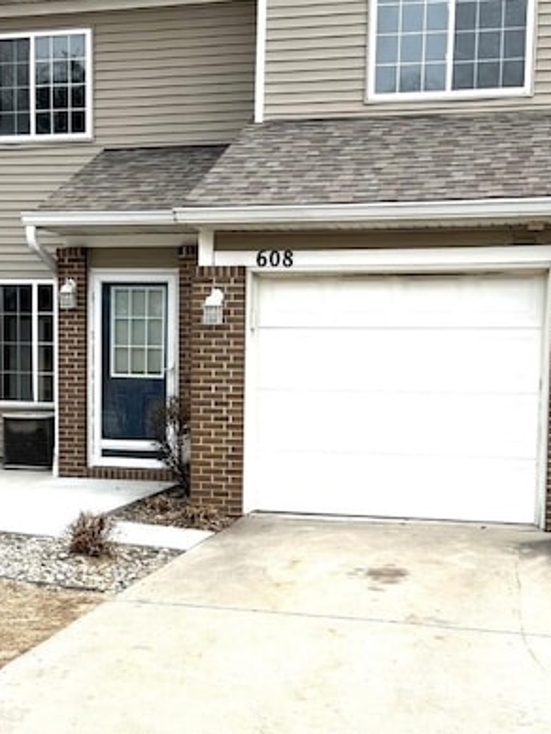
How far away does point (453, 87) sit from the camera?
1110cm

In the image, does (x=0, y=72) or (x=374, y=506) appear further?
(x=0, y=72)

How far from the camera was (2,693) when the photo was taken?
4953mm

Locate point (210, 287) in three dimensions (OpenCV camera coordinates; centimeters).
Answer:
(-62, -74, 979)

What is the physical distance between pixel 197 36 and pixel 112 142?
5.54 ft

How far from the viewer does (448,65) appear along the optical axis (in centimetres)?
1110

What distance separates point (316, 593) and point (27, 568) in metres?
2.21

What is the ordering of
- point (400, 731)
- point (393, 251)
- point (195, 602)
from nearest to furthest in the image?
point (400, 731) → point (195, 602) → point (393, 251)

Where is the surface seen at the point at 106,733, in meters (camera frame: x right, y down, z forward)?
(-0.76, 1.65, 4.51)

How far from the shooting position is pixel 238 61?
518 inches

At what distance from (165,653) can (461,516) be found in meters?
4.44

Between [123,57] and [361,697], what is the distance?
10429 mm

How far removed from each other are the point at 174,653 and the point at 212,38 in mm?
9510

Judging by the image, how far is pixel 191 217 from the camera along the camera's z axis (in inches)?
376

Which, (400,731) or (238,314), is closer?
(400,731)

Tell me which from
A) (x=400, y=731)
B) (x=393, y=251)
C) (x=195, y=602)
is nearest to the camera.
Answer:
(x=400, y=731)

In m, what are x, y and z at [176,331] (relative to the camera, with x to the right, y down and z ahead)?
(-1.16, -0.40, 12.01)

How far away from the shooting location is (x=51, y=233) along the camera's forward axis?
12109mm

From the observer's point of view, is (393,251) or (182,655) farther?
(393,251)

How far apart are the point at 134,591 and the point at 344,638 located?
5.51 ft

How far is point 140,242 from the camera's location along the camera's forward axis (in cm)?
1191

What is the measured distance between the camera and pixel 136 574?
7555 millimetres

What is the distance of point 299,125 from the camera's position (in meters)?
11.3
